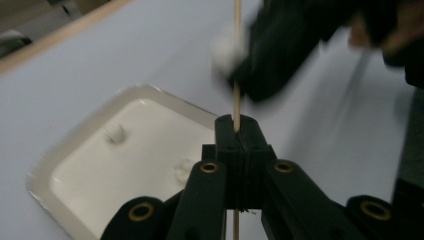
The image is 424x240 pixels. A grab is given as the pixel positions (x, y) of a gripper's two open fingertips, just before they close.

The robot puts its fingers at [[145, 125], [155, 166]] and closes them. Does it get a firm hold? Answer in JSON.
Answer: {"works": false, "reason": "misses"}

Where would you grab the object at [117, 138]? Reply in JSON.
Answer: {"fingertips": [[90, 145], [145, 127]]}

